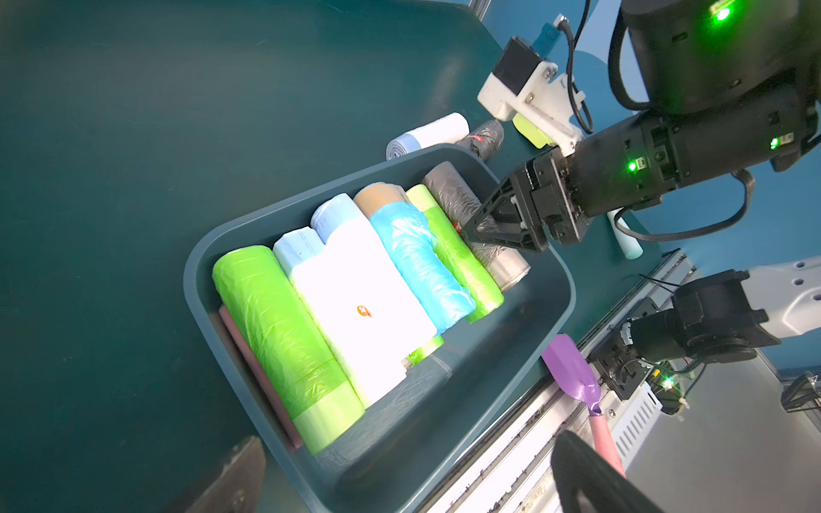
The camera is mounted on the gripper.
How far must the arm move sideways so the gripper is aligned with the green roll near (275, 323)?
From here, 3.5in to the left.
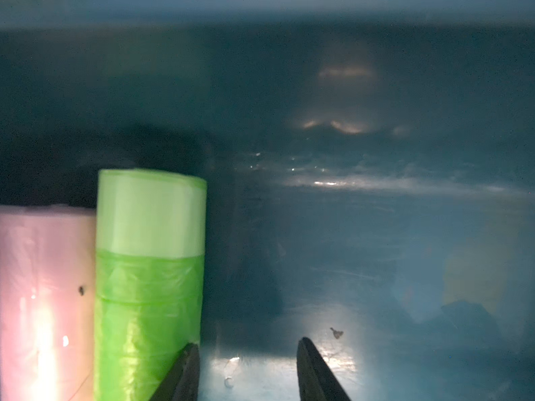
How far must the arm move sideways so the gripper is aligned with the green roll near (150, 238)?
From here, 1.3in to the left.
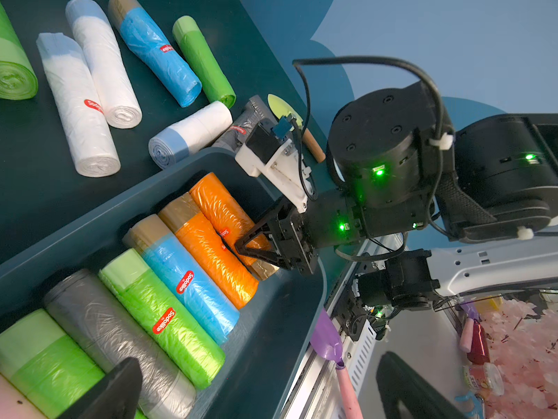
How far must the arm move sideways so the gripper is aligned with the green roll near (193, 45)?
From here, 4.0in to the left.
